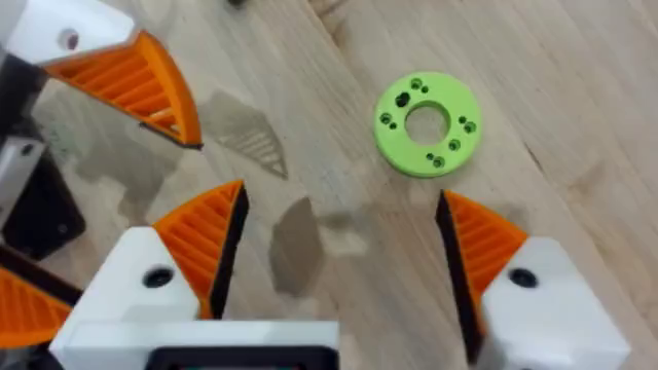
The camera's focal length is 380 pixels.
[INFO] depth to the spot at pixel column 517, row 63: 33 cm.
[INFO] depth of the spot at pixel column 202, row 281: 15 cm.
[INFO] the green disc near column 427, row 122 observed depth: 33 cm.
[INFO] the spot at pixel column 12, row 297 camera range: 18 cm.
